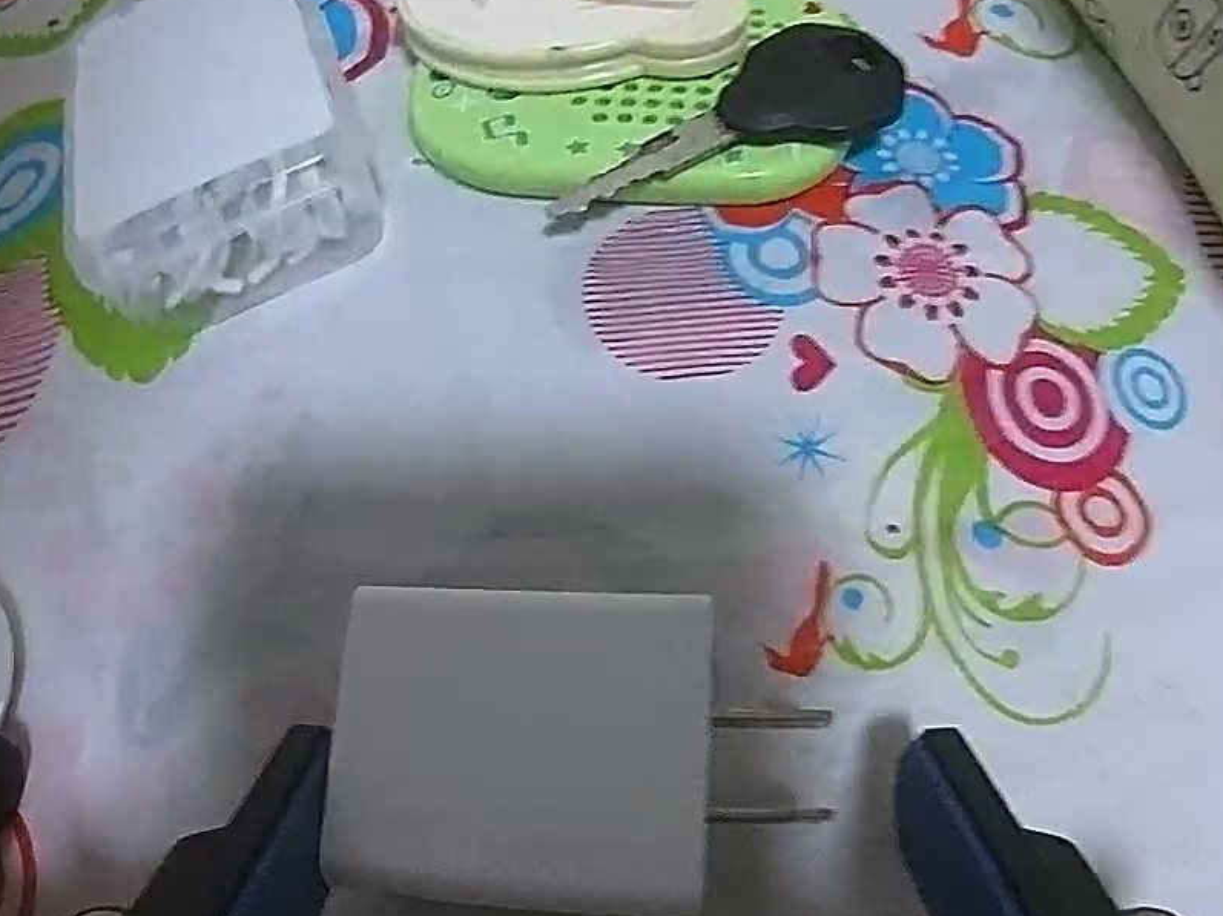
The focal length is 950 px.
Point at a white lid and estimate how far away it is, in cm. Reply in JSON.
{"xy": [215, 140], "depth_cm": 14.8}
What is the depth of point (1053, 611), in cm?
13.5
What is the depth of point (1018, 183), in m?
0.17
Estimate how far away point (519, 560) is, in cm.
14.4
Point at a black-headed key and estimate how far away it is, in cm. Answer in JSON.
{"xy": [809, 86], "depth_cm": 16.4}
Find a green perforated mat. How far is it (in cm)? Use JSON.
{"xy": [614, 125], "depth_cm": 17.1}
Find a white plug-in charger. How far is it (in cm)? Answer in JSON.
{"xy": [522, 772], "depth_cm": 10.7}
